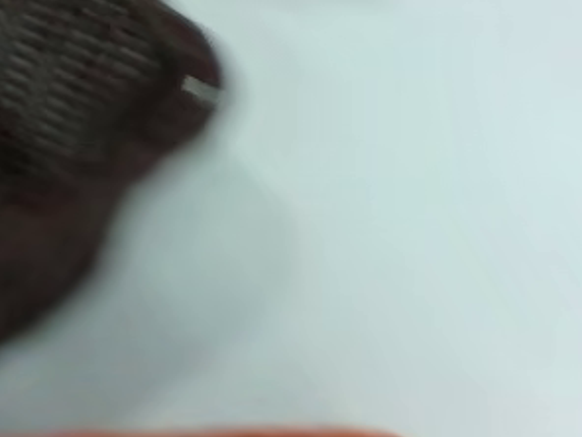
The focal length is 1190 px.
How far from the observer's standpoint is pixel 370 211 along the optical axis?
1.469 feet

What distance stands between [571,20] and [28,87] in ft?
0.801

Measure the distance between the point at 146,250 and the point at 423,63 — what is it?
15.4 cm

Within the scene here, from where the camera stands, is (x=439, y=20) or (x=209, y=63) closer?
(x=209, y=63)

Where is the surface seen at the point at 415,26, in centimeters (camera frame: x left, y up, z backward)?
(-5.3, 8.2, -51.5)

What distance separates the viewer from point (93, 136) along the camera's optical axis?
1.347ft

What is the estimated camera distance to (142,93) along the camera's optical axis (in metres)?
0.387

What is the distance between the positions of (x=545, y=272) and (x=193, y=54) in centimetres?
15.6

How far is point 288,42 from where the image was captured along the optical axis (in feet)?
1.636

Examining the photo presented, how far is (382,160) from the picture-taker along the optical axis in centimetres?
46.4

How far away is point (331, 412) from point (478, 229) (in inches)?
3.92

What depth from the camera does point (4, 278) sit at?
335 mm

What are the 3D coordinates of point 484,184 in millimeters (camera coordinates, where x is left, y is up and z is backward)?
(-74, 13, -464)

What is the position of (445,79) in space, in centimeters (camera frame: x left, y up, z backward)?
(-6.3, 5.7, -49.7)

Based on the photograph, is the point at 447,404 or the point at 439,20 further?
the point at 439,20

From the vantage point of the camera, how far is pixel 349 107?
48.0cm

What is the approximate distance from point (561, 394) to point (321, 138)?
0.131 metres

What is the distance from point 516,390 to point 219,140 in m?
0.143

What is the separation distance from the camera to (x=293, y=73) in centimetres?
48.8

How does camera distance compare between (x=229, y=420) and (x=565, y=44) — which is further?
(x=565, y=44)

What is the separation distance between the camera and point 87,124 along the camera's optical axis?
1.352 ft
